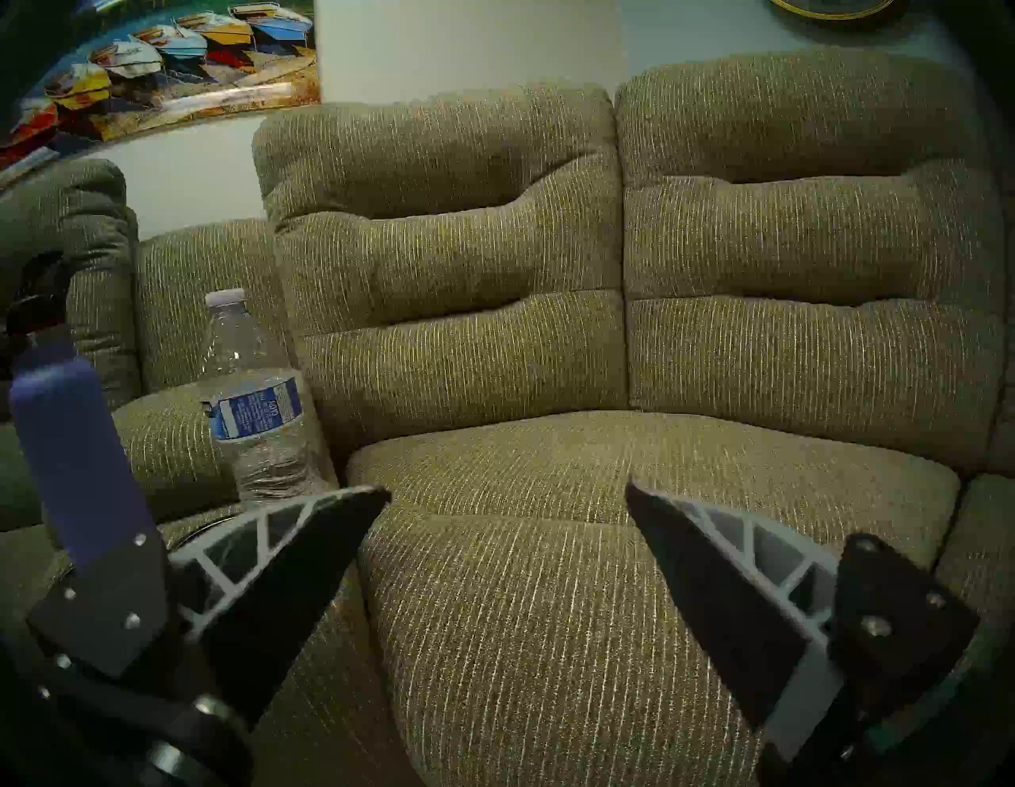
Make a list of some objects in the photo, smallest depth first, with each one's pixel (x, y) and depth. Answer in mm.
- clear plastic water bottle: [250, 389]; 250 mm
- beige striped couch: [774, 286]; 551 mm

